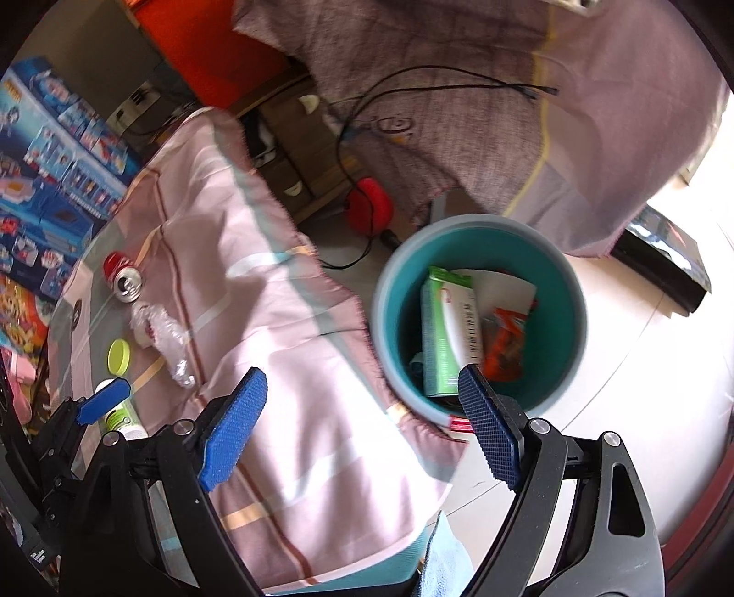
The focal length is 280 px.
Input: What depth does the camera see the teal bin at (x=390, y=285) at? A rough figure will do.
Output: 30 cm
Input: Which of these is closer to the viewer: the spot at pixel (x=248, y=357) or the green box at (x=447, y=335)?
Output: the spot at pixel (x=248, y=357)
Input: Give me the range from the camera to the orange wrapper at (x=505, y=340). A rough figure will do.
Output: 33 cm
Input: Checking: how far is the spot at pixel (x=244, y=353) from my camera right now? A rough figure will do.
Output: 20 cm
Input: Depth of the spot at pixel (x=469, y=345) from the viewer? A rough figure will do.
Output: 32 cm
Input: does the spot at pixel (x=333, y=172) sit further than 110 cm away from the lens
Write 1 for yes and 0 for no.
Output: 0
